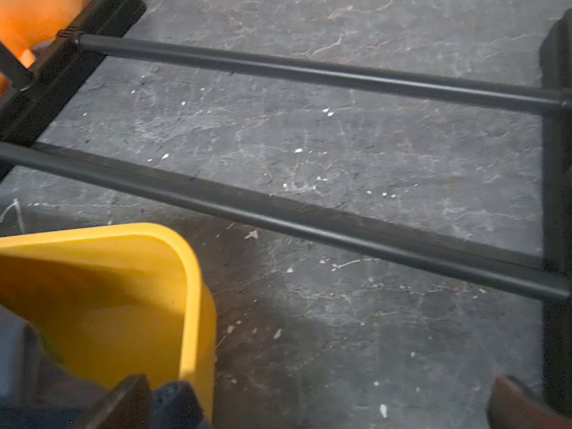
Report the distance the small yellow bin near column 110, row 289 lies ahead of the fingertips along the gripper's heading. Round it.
14 centimeters more.
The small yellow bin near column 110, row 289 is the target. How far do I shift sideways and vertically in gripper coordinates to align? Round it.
Move the gripper 16 centimeters left and 9 centimeters down.
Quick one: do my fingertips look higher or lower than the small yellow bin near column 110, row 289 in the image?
In the image, the fingertips appear lower than the small yellow bin near column 110, row 289.
